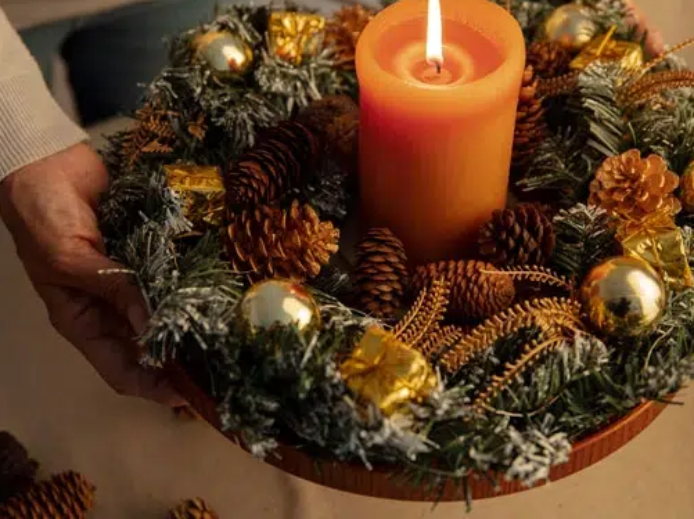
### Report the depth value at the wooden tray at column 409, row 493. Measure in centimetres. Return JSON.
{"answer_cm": 65.4}

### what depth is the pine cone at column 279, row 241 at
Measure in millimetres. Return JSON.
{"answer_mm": 703}

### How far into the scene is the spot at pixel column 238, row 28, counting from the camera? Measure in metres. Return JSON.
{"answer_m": 0.809}

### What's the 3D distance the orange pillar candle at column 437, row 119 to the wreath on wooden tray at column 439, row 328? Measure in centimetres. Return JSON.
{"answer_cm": 9.6}

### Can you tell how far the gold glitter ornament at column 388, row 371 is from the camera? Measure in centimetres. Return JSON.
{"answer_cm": 63.8}

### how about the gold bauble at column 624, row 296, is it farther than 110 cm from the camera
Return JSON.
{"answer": false}

